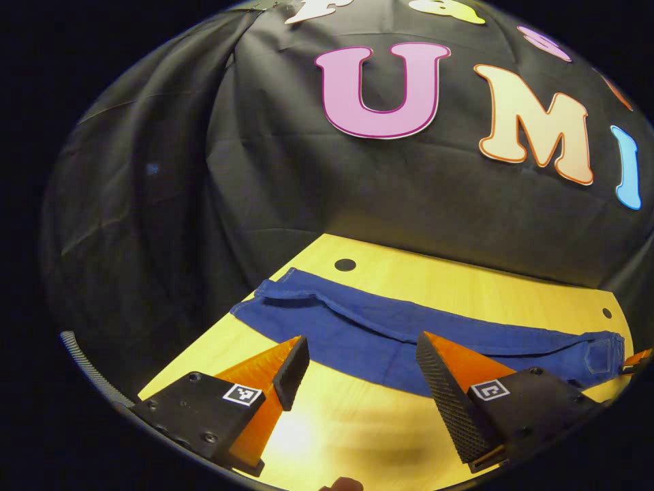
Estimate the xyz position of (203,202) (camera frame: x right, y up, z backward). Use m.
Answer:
(-0.497, 0.188, -0.752)

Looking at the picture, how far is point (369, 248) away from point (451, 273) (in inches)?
9.64

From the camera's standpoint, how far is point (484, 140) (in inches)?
12.38

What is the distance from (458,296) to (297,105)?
0.696 m

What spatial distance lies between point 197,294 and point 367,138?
2.825ft

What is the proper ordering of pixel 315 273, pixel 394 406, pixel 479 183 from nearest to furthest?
pixel 394 406
pixel 479 183
pixel 315 273

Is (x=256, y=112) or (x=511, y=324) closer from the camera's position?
(x=511, y=324)

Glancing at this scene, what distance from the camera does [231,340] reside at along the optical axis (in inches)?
14.06

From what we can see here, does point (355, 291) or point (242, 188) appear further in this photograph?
point (242, 188)

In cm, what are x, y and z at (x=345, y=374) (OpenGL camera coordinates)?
(2.1, -23.2, -28.9)

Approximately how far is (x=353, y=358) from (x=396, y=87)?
24.23 inches

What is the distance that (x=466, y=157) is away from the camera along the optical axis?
35.6 centimetres

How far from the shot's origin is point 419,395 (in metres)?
0.230

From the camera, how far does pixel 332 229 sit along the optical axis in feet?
2.204

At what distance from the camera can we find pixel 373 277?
1.684 ft

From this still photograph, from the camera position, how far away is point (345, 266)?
56.1 cm

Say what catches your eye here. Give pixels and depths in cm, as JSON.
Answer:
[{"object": "jeans", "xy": [400, 331], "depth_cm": 35.4}]

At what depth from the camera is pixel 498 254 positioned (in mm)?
421
